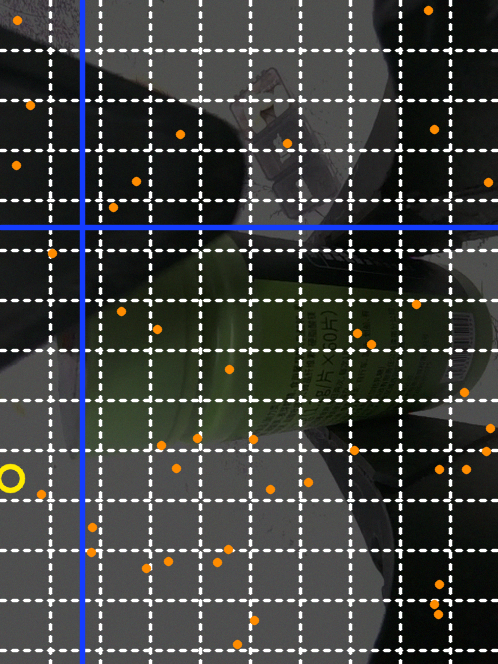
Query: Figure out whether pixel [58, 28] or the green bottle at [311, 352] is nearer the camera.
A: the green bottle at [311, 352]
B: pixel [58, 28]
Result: A
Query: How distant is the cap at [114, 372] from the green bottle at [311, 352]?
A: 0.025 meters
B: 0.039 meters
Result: B
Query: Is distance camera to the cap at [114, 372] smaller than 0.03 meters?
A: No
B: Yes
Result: A
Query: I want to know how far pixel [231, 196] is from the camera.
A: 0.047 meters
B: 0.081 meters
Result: A
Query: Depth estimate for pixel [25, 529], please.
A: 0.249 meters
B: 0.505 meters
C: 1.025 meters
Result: B
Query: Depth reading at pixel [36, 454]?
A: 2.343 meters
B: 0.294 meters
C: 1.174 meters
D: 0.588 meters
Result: D
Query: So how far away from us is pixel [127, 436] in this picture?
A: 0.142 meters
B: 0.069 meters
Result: B
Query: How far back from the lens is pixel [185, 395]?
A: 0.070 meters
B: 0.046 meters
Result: A
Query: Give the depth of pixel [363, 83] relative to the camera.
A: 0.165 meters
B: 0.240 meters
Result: B
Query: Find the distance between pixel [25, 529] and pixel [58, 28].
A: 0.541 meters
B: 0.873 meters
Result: A
